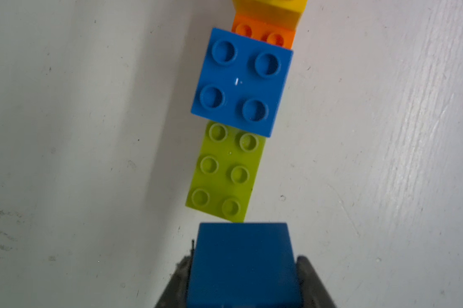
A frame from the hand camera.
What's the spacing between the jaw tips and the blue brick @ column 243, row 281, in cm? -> 1.8 cm
